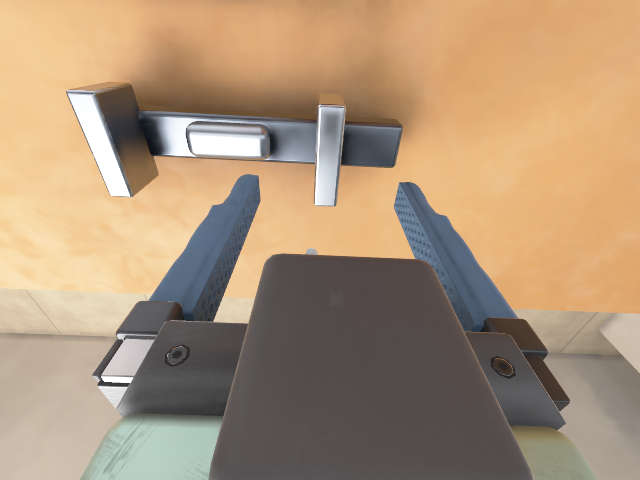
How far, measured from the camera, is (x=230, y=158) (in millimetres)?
171

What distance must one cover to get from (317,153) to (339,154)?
0.46 inches

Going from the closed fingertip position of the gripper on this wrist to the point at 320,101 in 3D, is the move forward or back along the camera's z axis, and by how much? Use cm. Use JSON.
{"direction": "back", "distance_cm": 2.7}

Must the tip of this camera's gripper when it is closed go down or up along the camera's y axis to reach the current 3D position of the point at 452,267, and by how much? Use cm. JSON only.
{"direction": "down", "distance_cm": 3.9}

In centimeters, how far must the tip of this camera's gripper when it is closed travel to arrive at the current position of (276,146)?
4.5

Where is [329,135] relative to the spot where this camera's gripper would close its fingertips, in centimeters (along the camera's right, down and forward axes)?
(0.0, -2.4, -2.4)

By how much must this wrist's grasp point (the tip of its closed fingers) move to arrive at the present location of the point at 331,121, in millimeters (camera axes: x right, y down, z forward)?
(1, -30, -28)

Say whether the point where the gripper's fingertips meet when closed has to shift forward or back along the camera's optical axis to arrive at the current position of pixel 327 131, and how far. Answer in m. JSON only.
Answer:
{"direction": "back", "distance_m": 0.026}

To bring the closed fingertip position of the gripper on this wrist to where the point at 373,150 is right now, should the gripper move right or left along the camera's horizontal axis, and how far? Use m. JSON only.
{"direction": "right", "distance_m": 0.029}

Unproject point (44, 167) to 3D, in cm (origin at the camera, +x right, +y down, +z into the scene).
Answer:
(-21.2, -5.6, 21.6)

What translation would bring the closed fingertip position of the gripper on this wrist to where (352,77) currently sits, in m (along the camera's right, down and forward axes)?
(0.016, -0.075, 0.013)

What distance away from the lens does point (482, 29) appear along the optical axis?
0.538ft

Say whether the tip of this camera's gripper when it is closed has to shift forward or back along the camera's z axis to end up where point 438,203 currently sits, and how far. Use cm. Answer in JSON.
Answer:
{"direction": "forward", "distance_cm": 6.5}

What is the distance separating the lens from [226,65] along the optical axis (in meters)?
0.176

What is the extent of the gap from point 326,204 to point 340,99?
5.6cm

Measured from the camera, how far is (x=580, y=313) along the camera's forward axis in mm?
1507

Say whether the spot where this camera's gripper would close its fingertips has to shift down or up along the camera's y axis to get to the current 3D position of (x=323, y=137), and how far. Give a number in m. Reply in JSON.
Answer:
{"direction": "up", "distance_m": 0.023}

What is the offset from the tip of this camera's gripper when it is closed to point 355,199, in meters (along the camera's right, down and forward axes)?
(0.024, -0.004, 0.063)

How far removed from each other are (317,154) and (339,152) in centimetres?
1.2

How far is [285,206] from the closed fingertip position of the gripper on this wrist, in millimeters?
76
